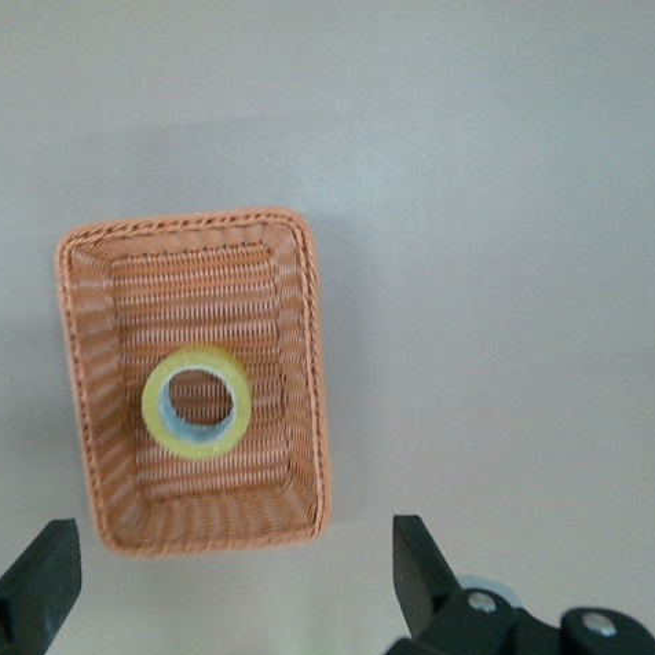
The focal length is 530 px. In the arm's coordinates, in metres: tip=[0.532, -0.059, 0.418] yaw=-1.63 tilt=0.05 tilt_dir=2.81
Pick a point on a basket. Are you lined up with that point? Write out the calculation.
Basket: pixel (150, 288)
Where the gripper would land: (262, 325)
Error right in the image ≈ -0.118 m
Error up in the image ≈ 0.041 m
Image right, in the arm's axes = (cos(yaw), sin(yaw)) = (cos(-1.63), sin(-1.63)) = (-0.059, -0.998)
Image up, in the arm's axes = (-sin(yaw), cos(yaw)) = (0.998, -0.059)
Move = error right × image right + error up × image up = -0.118 × (-0.059, -0.998) + 0.041 × (0.998, -0.059) = (0.048, 0.115) m
Target = tip + move = (0.532, -0.059) + (0.048, 0.115) = (0.580, 0.056) m
Length of the move = √(0.048² + 0.115²) = 0.125 m
Lined up (within 0.02 m)? 0.125 ≥ 0.02, so no
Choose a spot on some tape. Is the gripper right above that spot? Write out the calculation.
Tape: pixel (180, 436)
Where the gripper would land: (262, 325)
Error right in the image ≈ -0.086 m
Error up in the image ≈ -0.111 m
Image right, in the arm's axes = (cos(yaw), sin(yaw)) = (cos(-1.63), sin(-1.63)) = (-0.059, -0.998)
Image up, in the arm's axes = (-sin(yaw), cos(yaw)) = (0.998, -0.059)
Move = error right × image right + error up × image up = -0.086 × (-0.059, -0.998) + (-0.111) × (0.998, -0.059) = (-0.106, 0.092) m
Target = tip + move = (0.532, -0.059) + (-0.106, 0.092) = (0.426, 0.033) m
Length of the move = √((-0.106)² + 0.092²) = 0.140 m
Lined up (within 0.02 m)? 0.140 ≥ 0.02, so no
